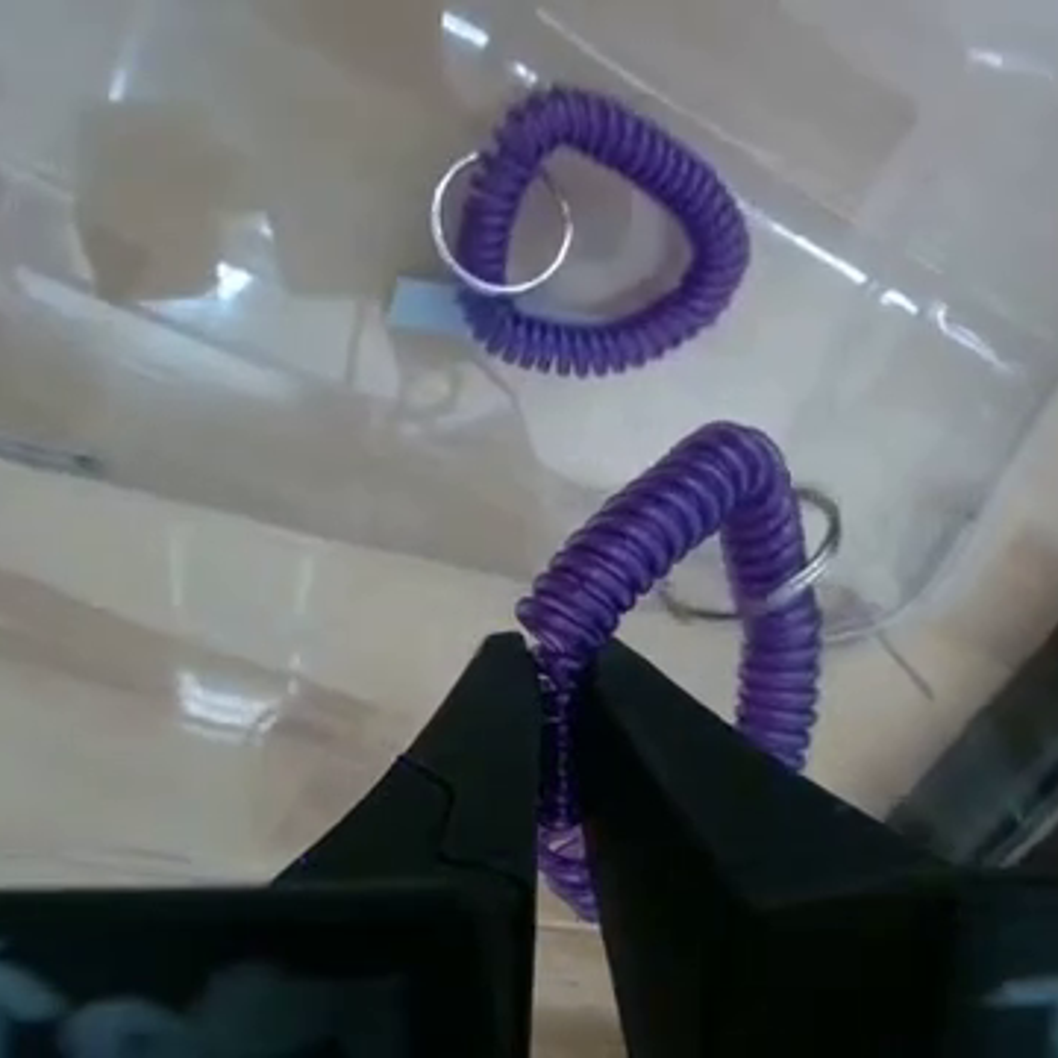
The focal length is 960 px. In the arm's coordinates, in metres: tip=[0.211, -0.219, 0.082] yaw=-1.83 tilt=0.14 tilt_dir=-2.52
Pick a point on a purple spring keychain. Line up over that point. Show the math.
Purple spring keychain: pixel (677, 545)
Spot straight below the gripper: (485, 414)
Error right in the image ≈ 0.011 m
Error up in the image ≈ 0.016 m (measured in the arm's xy plane; from this camera angle, the point appears below the landing spot)
Image right, in the arm's axes = (cos(yaw), sin(yaw)) = (cos(-1.83), sin(-1.83)) = (-0.256, -0.967)
Image up, in the arm's axes = (-sin(yaw), cos(yaw)) = (0.967, -0.256)
Move = error right · image right + error up · image up = 0.011 · (-0.256, -0.967) + 0.016 · (0.967, -0.256) = (0.013, -0.015) m
Goal = tip + move = (0.211, -0.219) + (0.013, -0.015) = (0.224, -0.234) m
Length of the move = √(0.013² + (-0.015)²) = 0.01985 m
Lined up to begin with (within 0.02 m)? 0.01985 < 0.02, so yes
